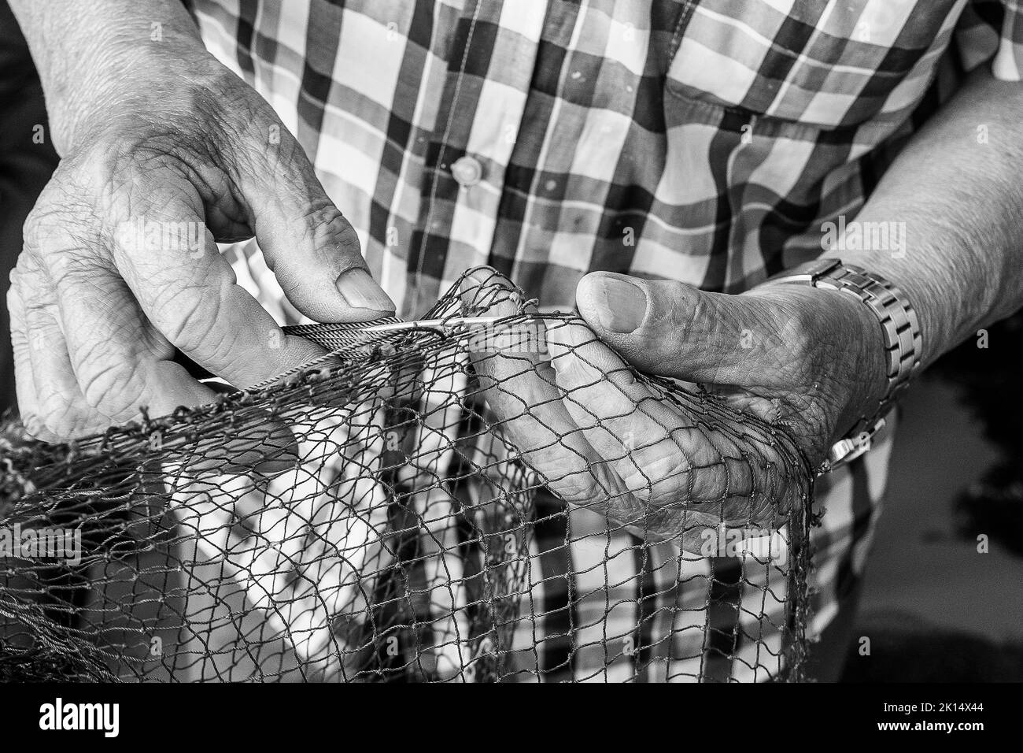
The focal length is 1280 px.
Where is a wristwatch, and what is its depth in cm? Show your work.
Location: (894, 340)
Edge pixels: (858, 266), (869, 446)
Size in pixels = √((869 − 858)² + (446 − 266)²) = 180 px
Actual size ≈ 6.2 cm
Distance = focal length × actual size ÷ size in pixels = 1280 × 6.2 ÷ 180 = 44.1 cm
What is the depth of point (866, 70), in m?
0.442
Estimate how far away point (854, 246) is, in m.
0.459
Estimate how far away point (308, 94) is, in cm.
46.8
